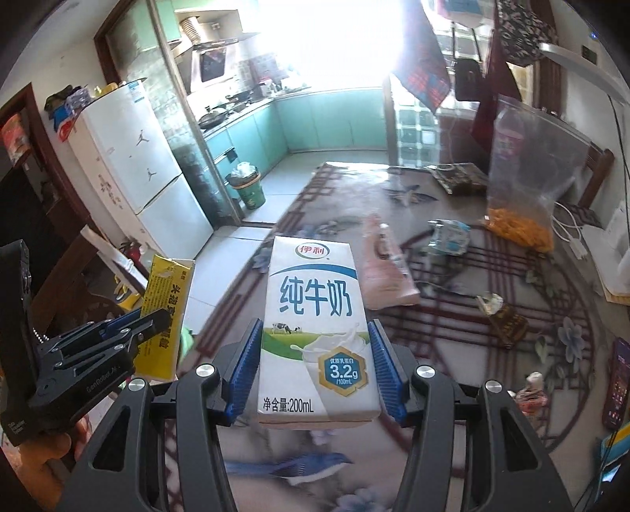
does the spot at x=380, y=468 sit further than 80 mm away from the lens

Yes

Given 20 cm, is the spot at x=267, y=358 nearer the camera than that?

Yes

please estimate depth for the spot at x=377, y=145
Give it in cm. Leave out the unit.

232.8

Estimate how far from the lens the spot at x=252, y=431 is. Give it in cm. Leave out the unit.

24.7

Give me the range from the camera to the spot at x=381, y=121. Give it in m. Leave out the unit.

2.095

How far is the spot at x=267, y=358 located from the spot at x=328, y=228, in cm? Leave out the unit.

39.6

